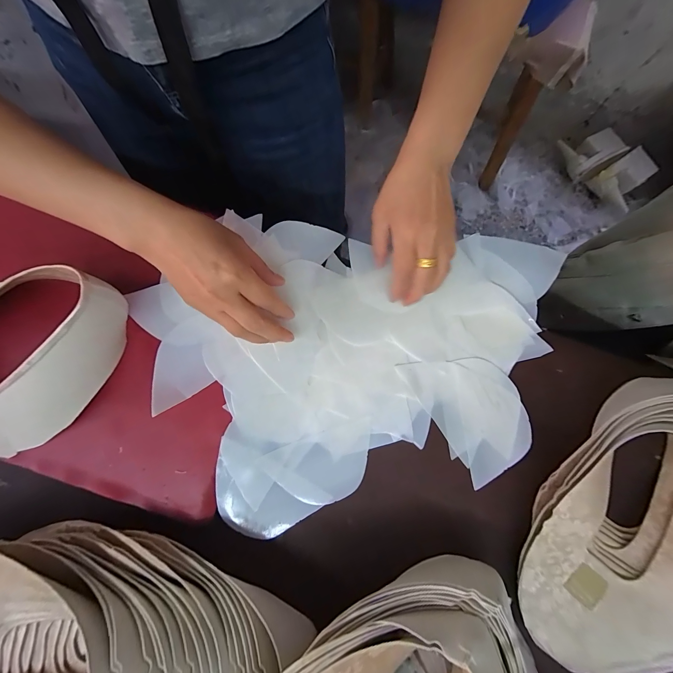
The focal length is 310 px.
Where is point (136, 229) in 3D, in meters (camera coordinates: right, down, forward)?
(-0.153, -0.082, 0.236)

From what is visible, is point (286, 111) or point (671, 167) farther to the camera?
point (671, 167)

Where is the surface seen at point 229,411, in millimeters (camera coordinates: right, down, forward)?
(-105, 74, 302)

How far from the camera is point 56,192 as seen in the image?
223 millimetres

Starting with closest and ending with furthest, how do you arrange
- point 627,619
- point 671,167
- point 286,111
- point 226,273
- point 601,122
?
point 226,273, point 627,619, point 286,111, point 671,167, point 601,122

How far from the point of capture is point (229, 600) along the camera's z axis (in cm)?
25.0

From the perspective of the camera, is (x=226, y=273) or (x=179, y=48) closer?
(x=226, y=273)

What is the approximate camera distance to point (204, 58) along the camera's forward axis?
0.306 meters

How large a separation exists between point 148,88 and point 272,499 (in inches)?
18.31

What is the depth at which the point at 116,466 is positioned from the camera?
29.0 centimetres

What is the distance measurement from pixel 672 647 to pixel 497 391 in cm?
24.7

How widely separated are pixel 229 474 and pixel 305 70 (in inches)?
18.18

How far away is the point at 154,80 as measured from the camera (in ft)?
1.099

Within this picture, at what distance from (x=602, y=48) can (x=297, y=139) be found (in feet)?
4.830

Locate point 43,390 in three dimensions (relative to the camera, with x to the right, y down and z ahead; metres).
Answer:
(-0.268, 0.049, 0.282)

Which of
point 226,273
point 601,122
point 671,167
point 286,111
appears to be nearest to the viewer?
point 226,273

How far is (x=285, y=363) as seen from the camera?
0.325 meters

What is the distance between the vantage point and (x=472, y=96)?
271 mm

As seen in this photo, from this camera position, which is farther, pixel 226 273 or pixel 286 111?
pixel 286 111

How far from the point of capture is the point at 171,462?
0.294 m

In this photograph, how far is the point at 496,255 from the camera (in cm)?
36.6

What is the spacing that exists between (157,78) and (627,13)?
1587 millimetres

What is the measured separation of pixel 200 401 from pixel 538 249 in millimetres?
418
